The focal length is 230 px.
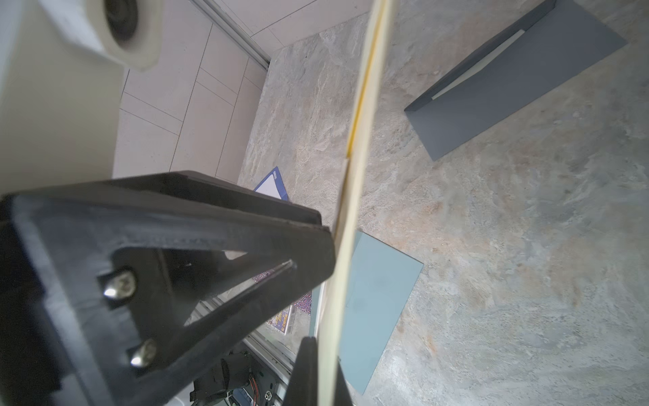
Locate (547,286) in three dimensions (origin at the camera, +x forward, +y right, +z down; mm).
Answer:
(263, 271, 77)

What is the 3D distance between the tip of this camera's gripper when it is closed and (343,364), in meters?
0.361

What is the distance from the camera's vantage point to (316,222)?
0.126m

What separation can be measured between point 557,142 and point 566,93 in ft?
0.193

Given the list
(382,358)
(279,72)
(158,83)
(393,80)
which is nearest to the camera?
(382,358)

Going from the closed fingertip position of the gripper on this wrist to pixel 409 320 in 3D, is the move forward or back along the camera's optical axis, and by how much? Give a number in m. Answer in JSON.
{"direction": "forward", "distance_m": 0.250}

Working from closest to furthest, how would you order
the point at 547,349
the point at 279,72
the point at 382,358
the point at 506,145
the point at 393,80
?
the point at 547,349, the point at 506,145, the point at 382,358, the point at 393,80, the point at 279,72

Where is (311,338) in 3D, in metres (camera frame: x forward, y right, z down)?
(0.086, -0.001, 0.044)

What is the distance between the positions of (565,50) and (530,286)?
0.285 metres

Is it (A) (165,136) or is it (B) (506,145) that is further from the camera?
(A) (165,136)

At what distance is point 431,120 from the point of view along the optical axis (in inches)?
14.97

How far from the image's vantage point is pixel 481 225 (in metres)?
0.312

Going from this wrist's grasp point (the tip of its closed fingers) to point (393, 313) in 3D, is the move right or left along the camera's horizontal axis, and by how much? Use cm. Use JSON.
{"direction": "right", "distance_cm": 12.5}

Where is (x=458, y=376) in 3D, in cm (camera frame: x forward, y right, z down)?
(29.8, 18.9, 19.7)

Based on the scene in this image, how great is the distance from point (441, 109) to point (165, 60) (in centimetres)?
64.3

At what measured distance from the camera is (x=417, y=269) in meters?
0.351

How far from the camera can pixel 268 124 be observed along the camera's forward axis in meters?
0.666

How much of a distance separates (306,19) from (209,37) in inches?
10.85

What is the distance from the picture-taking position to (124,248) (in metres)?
0.061

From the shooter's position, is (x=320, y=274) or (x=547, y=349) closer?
(x=320, y=274)

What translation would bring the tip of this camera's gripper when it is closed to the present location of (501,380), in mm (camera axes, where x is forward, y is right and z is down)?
(177, 224, 133)

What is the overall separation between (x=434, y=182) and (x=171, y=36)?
688 mm

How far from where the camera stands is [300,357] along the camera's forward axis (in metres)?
0.076

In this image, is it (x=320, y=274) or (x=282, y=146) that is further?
(x=282, y=146)

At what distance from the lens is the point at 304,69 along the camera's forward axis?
61.0 cm

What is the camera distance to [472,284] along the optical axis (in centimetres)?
30.6

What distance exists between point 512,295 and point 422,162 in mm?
210
